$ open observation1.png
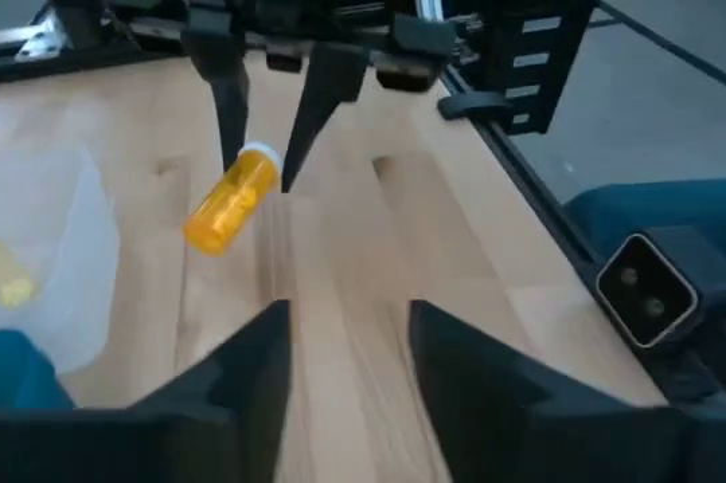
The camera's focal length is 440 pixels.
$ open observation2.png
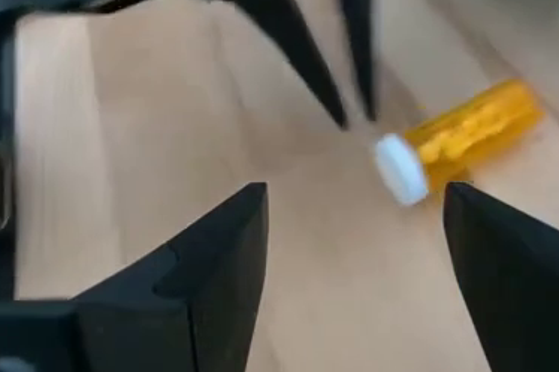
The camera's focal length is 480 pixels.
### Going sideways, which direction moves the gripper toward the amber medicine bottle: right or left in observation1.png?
left

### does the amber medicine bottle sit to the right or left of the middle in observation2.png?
right

